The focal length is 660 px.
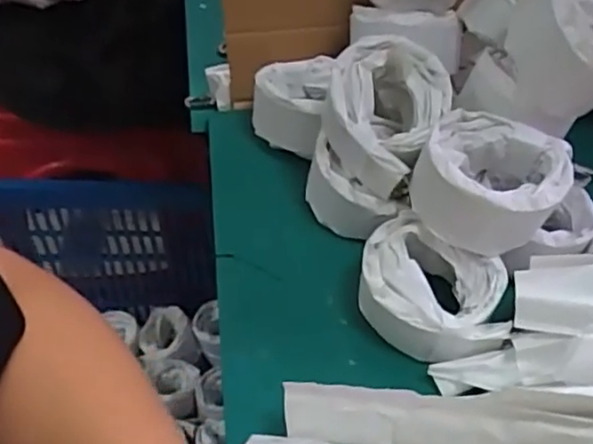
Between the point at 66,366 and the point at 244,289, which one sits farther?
the point at 244,289

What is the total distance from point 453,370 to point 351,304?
93 mm

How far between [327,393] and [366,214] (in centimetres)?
15.2

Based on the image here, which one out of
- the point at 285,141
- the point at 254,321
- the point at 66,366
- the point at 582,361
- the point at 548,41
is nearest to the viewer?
the point at 66,366

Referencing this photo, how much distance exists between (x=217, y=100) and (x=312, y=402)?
359mm

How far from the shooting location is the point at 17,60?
1010 mm

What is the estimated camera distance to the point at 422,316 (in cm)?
41.1

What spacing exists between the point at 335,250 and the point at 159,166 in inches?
26.92

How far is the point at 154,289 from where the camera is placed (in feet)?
4.019

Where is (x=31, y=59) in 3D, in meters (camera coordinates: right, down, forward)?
(-0.380, -0.235, 1.014)

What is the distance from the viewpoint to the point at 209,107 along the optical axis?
64.9 centimetres

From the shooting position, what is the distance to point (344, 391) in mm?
365

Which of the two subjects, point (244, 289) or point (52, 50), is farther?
point (52, 50)

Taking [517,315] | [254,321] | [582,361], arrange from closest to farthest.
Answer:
[582,361] < [517,315] < [254,321]

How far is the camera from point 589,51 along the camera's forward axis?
409mm

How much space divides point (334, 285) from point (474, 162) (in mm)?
135

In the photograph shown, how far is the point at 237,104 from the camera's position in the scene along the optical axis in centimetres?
63.6

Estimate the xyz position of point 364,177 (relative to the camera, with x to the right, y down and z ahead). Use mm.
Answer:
(51, -33, 481)

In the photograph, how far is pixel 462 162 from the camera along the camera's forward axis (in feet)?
1.414

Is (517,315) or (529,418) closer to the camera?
(529,418)

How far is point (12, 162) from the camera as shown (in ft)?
3.630

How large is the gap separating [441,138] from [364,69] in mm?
85

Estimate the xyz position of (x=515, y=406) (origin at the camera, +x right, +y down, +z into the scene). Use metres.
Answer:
(0.118, 0.100, 0.344)
